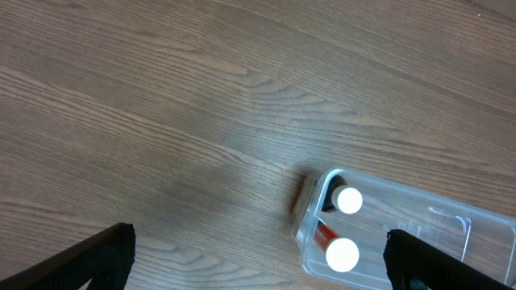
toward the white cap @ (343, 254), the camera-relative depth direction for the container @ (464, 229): closer
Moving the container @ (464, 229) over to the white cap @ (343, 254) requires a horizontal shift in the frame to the left.
